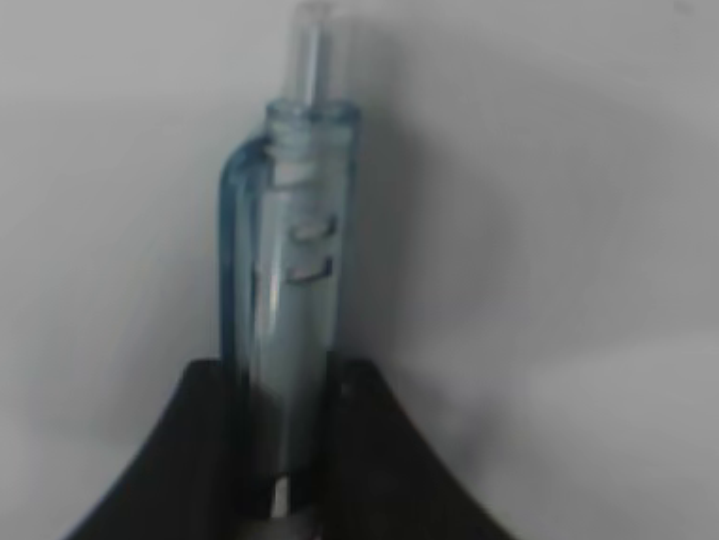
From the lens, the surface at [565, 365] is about 0.12m away.
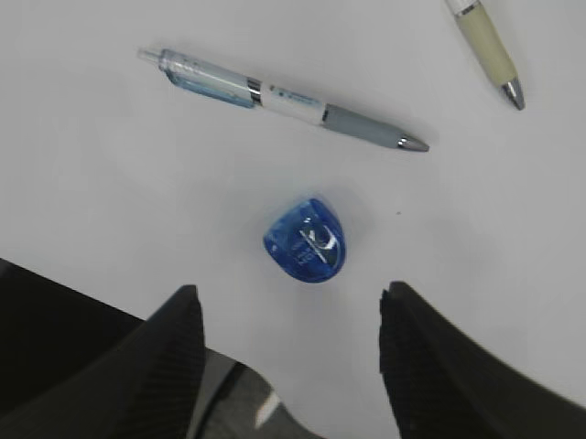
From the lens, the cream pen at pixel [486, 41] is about 0.21m away.
